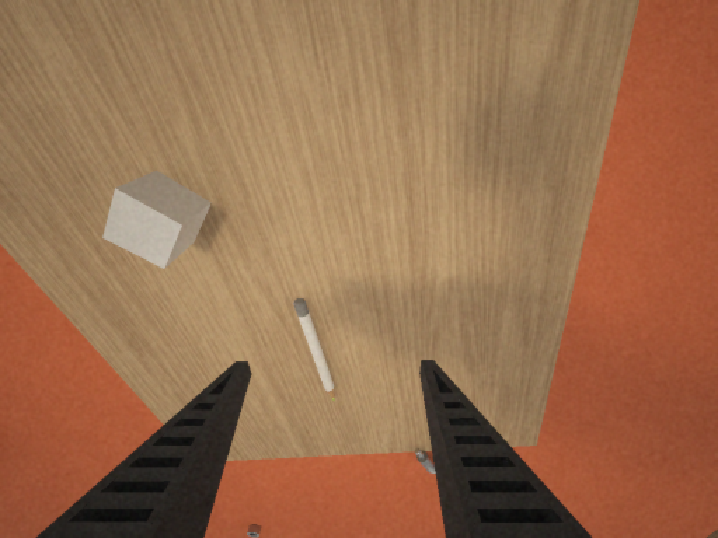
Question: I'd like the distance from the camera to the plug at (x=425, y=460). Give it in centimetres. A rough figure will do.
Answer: The camera is 28 centimetres from the plug at (x=425, y=460).

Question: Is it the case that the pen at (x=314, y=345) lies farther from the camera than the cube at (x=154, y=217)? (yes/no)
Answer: Yes

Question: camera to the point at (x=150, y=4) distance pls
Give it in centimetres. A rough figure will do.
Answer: Around 12 centimetres.

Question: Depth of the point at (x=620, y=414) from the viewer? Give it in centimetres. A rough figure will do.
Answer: About 24 centimetres.

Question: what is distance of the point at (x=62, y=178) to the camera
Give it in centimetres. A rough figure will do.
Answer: It's about 16 centimetres away.

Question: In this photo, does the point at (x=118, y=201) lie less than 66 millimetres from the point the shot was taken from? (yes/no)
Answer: No

